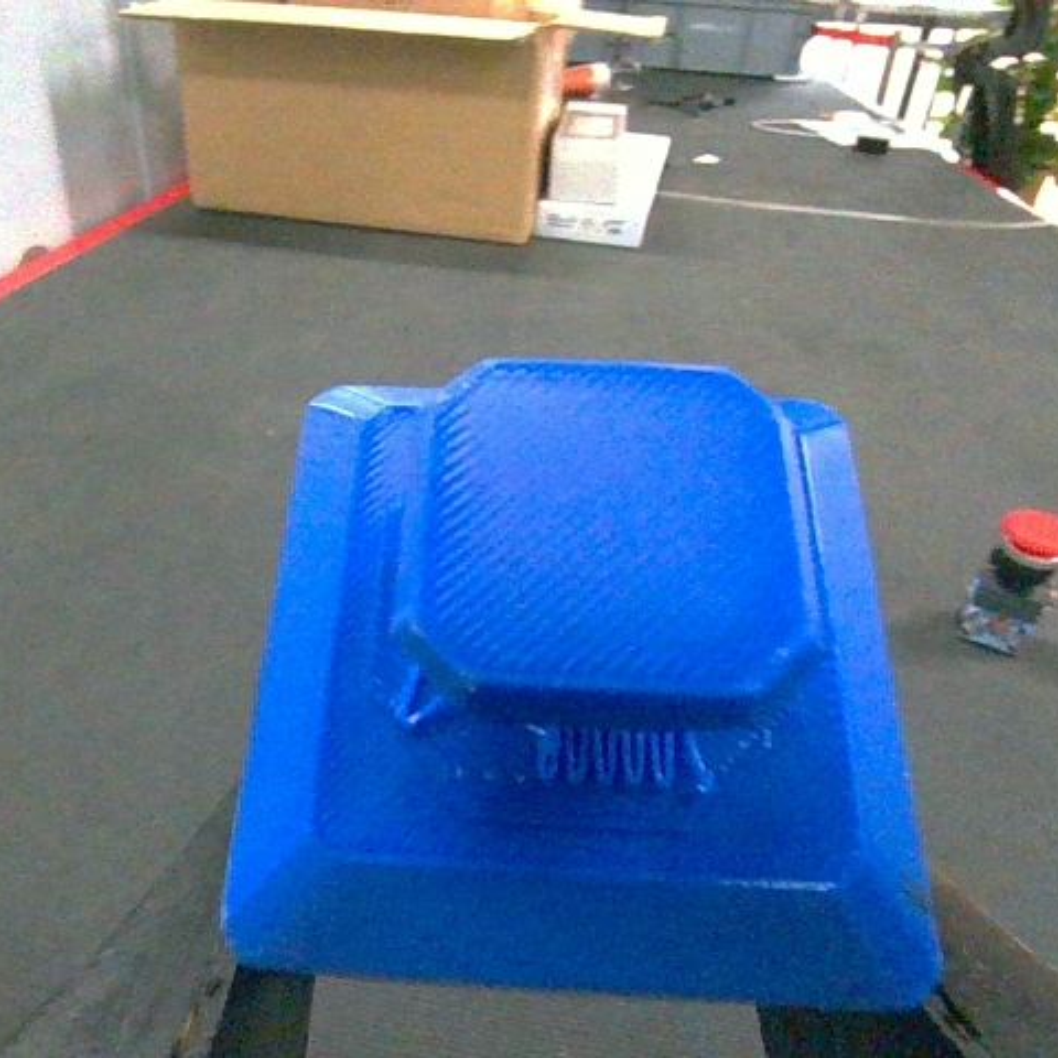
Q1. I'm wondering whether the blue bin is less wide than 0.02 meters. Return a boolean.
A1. false

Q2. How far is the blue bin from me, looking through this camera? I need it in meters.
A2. 0.064 meters

